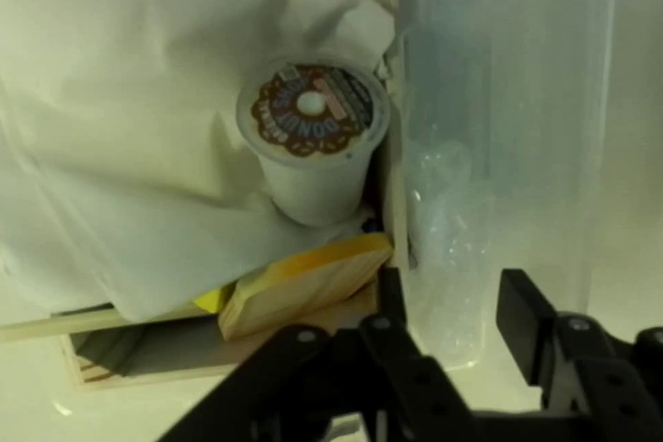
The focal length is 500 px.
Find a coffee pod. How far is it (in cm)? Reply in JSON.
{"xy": [314, 135], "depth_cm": 15.6}
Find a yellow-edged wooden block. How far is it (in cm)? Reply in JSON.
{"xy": [301, 279], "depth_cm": 17.0}
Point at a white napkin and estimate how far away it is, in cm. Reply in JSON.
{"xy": [103, 156], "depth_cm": 15.4}
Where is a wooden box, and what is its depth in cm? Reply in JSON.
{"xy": [191, 351], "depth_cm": 20.0}
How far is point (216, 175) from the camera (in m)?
0.176
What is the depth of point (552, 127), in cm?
24.1
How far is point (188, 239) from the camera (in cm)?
15.4
